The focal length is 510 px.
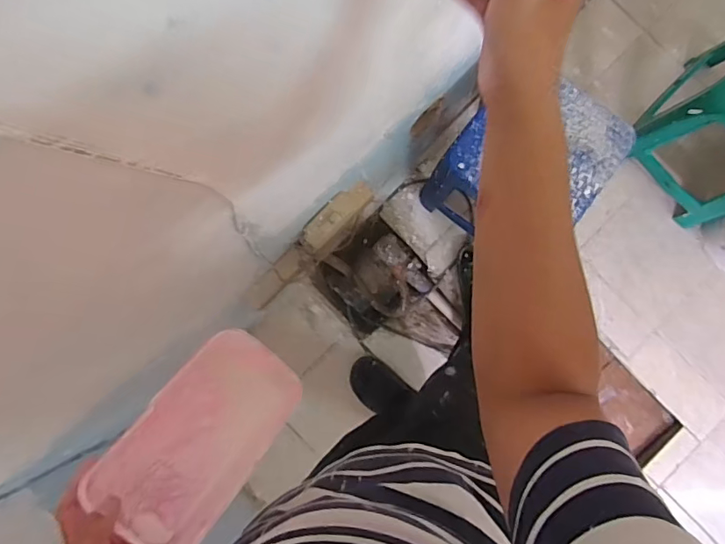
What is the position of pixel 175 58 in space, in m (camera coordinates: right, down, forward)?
(-0.135, -0.157, 0.375)

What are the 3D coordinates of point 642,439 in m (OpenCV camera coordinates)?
(0.780, 0.463, 1.365)

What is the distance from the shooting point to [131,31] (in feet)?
1.091

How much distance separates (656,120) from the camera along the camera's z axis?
103.7cm

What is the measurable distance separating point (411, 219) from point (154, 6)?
108.9 cm

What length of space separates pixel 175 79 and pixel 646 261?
128.9cm

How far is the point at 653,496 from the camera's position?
0.909 feet

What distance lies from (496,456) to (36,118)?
37.7cm

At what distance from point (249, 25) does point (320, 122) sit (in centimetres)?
26.8

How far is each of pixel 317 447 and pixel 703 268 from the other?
1.120 metres

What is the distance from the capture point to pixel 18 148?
13.88 inches

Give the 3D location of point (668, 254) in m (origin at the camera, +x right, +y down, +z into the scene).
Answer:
(0.833, -0.049, 1.290)

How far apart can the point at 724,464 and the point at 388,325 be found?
38.69 inches

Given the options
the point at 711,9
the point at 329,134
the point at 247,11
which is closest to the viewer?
the point at 247,11

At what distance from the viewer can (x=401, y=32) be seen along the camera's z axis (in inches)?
24.15

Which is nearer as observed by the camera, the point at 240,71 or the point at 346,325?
the point at 240,71

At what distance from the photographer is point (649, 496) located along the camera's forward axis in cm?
27.7

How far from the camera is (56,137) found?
0.352m

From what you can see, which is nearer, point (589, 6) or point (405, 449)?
point (405, 449)

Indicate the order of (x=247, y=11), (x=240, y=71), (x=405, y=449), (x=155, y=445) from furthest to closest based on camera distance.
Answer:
(x=405, y=449) → (x=155, y=445) → (x=240, y=71) → (x=247, y=11)

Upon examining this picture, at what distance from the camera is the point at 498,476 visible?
1.202 feet

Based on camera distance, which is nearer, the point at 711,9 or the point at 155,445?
the point at 155,445

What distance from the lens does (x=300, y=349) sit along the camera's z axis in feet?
4.646
